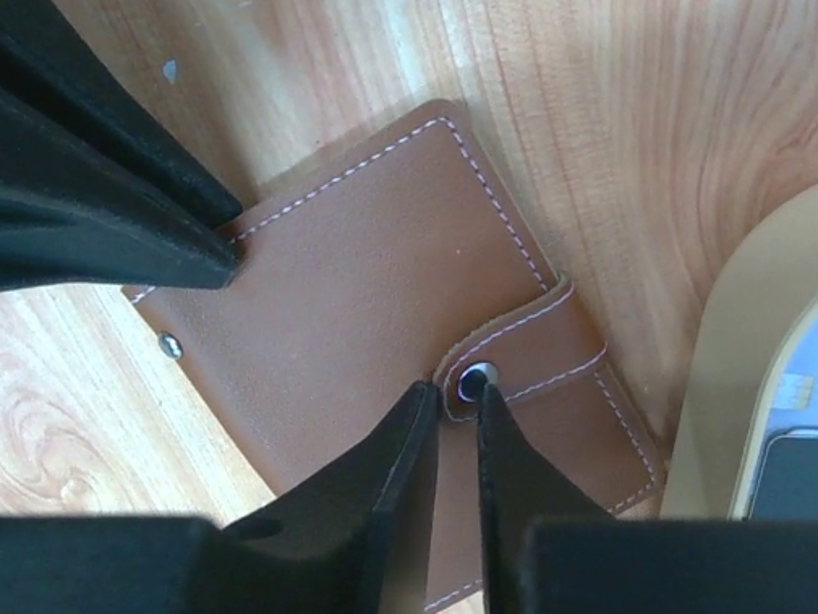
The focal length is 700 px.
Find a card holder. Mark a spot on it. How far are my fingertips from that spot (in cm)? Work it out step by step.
Where the fingertips would meet: at (455, 397), depth ≈ 14.9 cm
Card holder: at (396, 289), depth ≈ 14.7 cm
Ahead = object depth - fingertip depth = 14.7 - 14.9 = -0.2 cm
Right of the fingertips ≈ -1.2 cm
Down from the fingertips ≈ -2.3 cm
Total distance = √(ahead² + right² + down²) = √((-0.2)² + (-1.2)² + (-2.3)²) = 2.6 cm
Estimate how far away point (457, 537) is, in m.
0.162
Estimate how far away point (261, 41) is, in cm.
13.6
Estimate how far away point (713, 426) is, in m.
0.138
